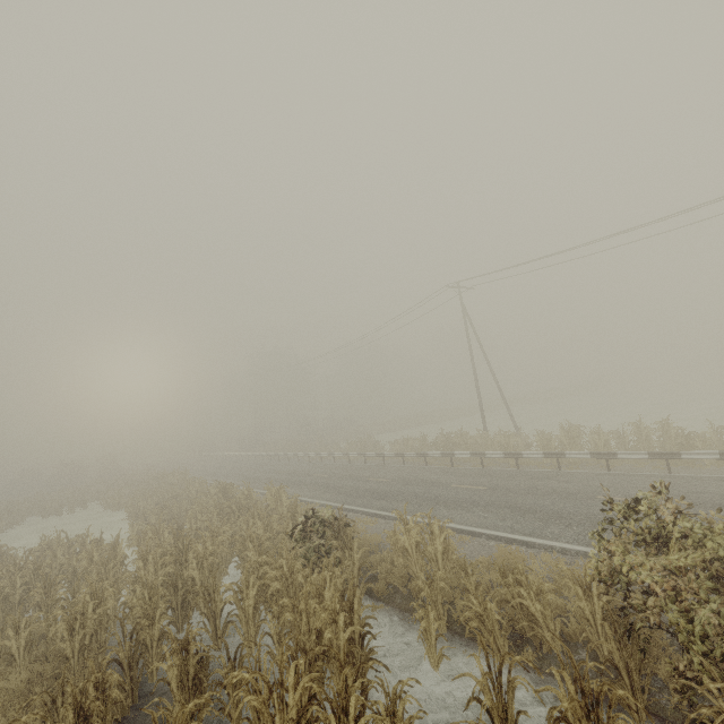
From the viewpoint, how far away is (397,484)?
59.8ft

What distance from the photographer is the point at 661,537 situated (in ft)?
18.1

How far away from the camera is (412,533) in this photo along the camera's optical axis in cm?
889

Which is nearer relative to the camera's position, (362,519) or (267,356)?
(362,519)

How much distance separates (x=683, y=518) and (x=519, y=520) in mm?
6657

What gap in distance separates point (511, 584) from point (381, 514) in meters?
8.51

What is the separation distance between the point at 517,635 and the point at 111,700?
6857 millimetres

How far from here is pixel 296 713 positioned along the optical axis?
4.93 m

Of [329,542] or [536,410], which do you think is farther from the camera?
[536,410]

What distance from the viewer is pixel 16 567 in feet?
35.8

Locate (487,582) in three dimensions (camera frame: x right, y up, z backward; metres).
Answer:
(2.75, -4.84, -7.96)

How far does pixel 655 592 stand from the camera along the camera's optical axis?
5.17 metres

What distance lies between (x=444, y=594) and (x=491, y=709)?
3662 mm

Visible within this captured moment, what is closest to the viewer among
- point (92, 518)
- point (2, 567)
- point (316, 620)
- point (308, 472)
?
point (316, 620)

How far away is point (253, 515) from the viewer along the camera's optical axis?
13.2 metres

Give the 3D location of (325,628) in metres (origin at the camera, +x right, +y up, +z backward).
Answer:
(-0.63, -4.55, -6.18)

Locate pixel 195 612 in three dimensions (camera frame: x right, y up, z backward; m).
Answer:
(-4.64, -6.97, -10.06)

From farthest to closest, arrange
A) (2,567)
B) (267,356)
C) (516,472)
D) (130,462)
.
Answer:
1. (130,462)
2. (267,356)
3. (516,472)
4. (2,567)
